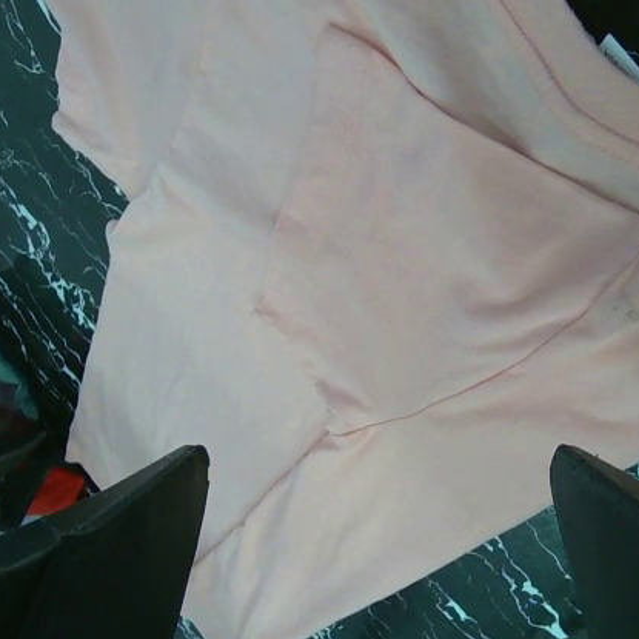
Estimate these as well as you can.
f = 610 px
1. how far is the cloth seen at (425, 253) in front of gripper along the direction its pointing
5.9 in or so.
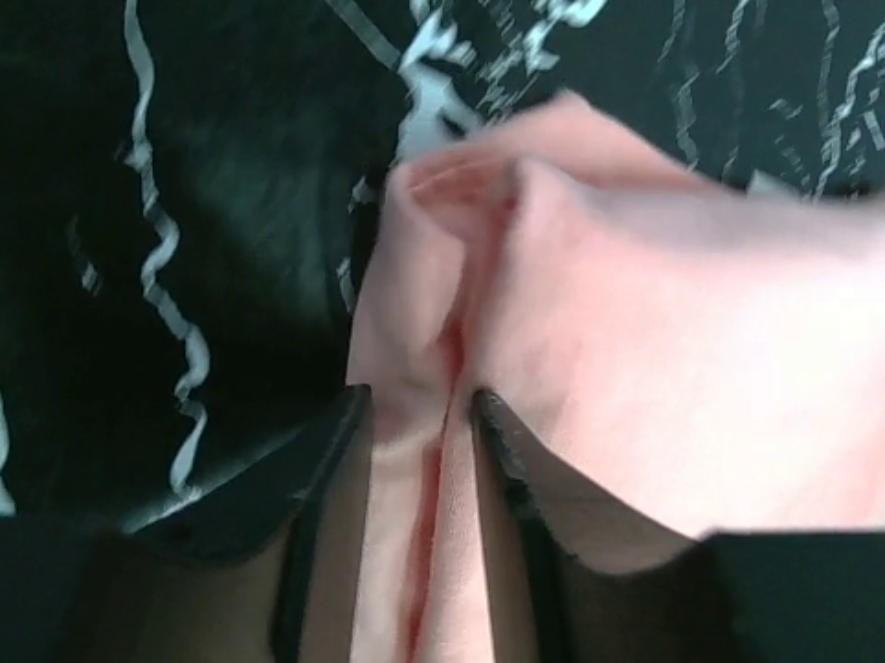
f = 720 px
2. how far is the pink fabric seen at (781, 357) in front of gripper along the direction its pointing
1.7 in or so.
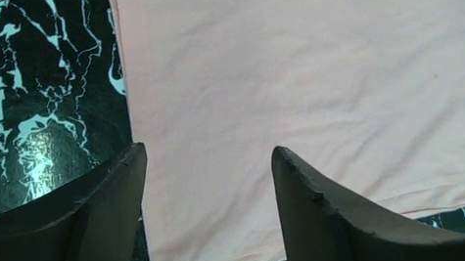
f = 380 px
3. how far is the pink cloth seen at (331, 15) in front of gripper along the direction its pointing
9.0 in or so.
